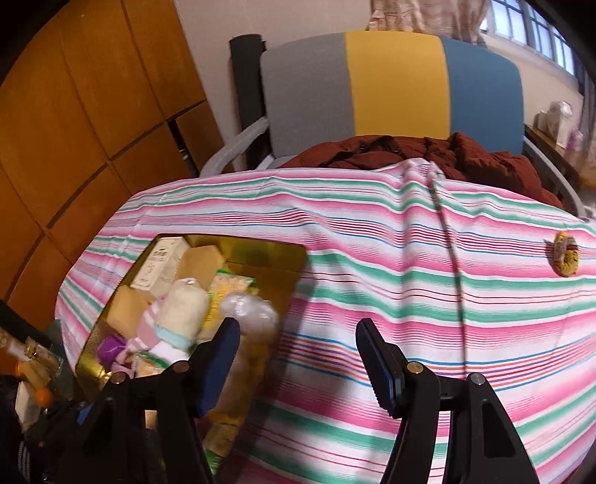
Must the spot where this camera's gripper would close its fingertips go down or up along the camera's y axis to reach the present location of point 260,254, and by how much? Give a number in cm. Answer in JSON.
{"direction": "up", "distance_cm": 4.5}

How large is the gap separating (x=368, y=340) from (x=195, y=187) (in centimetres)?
54.0

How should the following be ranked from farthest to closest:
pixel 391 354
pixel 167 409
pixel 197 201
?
pixel 197 201 > pixel 391 354 > pixel 167 409

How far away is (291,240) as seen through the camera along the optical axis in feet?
0.983

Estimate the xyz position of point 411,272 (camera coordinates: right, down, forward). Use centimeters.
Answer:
(12.9, 1.3, 23.5)

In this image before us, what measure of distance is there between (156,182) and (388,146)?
0.979 m

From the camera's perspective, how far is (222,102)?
1079mm

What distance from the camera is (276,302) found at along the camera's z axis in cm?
25.3

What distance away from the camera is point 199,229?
1.251ft

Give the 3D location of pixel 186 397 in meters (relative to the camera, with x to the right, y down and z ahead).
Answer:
(-0.037, 0.046, 0.061)

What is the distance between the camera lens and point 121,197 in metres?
0.720

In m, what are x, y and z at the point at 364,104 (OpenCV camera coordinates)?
(0.250, -0.578, 0.675)

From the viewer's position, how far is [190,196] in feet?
1.578

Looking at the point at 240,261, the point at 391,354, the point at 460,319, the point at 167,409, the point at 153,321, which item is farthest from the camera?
the point at 240,261

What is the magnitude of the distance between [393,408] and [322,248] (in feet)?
0.741

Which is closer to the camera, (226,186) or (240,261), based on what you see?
(240,261)

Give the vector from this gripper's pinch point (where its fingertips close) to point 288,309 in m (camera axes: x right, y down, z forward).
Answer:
(-0.008, 0.003, 0.057)

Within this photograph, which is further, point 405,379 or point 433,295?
point 433,295

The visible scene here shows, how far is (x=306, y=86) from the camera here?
70.4 centimetres

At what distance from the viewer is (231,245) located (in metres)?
0.281

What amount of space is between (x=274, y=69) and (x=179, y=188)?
65.1cm

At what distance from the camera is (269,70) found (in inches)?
27.67

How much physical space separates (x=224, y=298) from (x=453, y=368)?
0.236m

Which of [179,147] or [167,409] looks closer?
[167,409]

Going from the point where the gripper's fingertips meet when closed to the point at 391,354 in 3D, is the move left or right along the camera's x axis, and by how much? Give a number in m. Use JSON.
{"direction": "right", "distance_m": 0.037}

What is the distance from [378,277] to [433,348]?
0.331 feet

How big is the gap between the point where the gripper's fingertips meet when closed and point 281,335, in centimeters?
5.6
